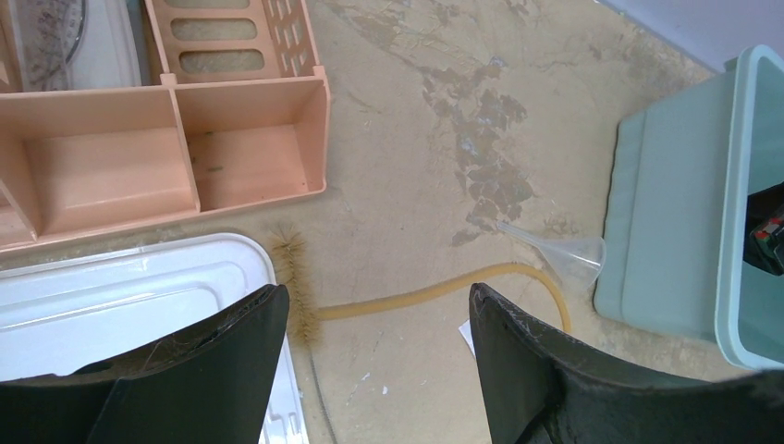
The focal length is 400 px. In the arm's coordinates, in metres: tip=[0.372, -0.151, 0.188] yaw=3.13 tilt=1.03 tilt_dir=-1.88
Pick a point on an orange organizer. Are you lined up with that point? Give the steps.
Orange organizer: at (231, 177)
Spot straight below the gripper: (287, 284)
Offset right in the picture ≈ -0.044 m
Offset up in the picture ≈ 0.077 m
Picture right, in the arm's axes = (cos(yaw), sin(yaw)) = (cos(3.13), sin(3.13)) = (-1.000, 0.012)
Picture up, in the arm's axes = (-sin(yaw), cos(yaw)) = (-0.012, -1.000)
Move = offset right · picture right + offset up · picture up = -0.044 · (-1.000, 0.012) + 0.077 · (-0.012, -1.000) = (0.043, -0.078) m
Target = tip + move = (0.372, -0.151) + (0.043, -0.078) = (0.415, -0.229) m
Length of the move = √(0.043² + (-0.078)²) = 0.089 m
Lined up (within 0.02 m)? 0.089 ≥ 0.02, so no
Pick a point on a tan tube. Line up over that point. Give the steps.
Tan tube: at (416, 294)
Spot straight below the gripper: (287, 284)
Offset right in the picture ≈ 0.112 m
Offset up in the picture ≈ -0.010 m
Picture right, in the arm's axes = (cos(yaw), sin(yaw)) = (cos(3.13), sin(3.13)) = (-1.000, 0.012)
Picture up, in the arm's axes = (-sin(yaw), cos(yaw)) = (-0.012, -1.000)
Move = offset right · picture right + offset up · picture up = 0.112 · (-1.000, 0.012) + (-0.010) · (-0.012, -1.000) = (-0.112, 0.011) m
Target = tip + move = (0.372, -0.151) + (-0.112, 0.011) = (0.260, -0.140) m
Length of the move = √((-0.112)² + 0.011²) = 0.113 m
Lined up to begin with (within 0.02 m)? 0.113 ≥ 0.02, so no
